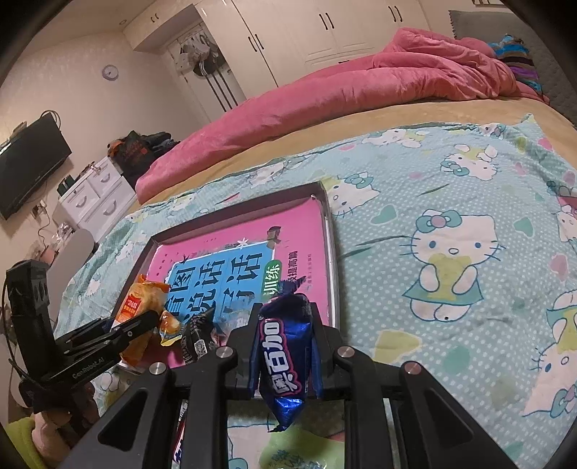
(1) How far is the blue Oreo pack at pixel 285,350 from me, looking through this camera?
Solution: 85 millimeters
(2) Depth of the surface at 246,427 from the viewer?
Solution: 131 millimeters
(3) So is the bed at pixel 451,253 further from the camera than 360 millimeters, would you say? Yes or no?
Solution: No
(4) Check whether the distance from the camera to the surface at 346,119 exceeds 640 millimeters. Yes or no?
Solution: No
